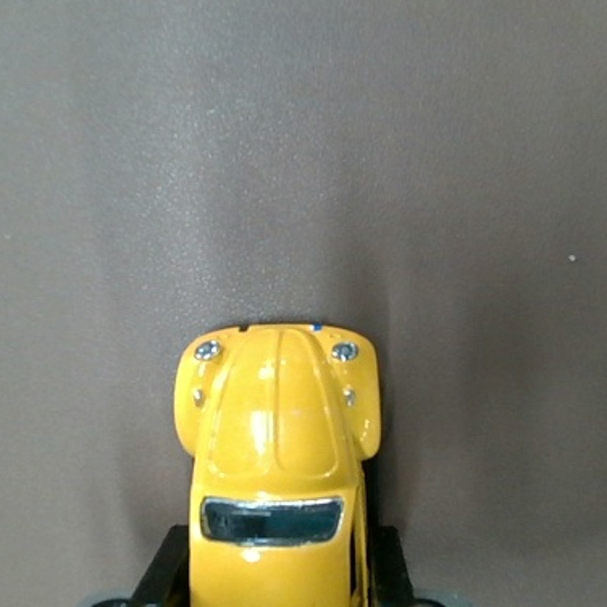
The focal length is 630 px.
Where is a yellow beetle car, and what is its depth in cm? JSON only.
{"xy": [275, 401], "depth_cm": 13.1}
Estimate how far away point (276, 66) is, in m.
0.148
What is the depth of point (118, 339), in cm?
15.9
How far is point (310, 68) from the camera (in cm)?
14.8
